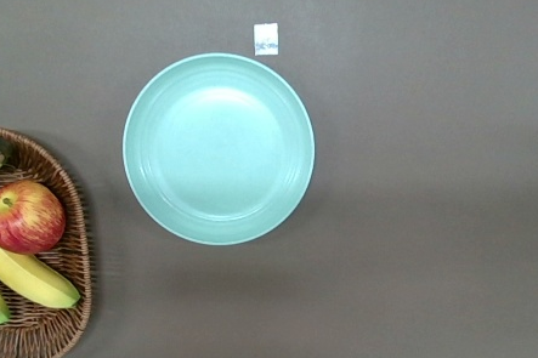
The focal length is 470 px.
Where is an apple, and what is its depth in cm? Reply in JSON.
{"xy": [21, 216], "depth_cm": 45.1}
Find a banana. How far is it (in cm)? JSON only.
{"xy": [24, 273], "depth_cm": 49.1}
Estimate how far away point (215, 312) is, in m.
0.56
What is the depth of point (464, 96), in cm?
49.7
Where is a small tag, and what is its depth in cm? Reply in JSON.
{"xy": [264, 33], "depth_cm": 48.1}
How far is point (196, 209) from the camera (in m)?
0.52
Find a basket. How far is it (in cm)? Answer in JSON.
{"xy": [40, 334], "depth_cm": 54.8}
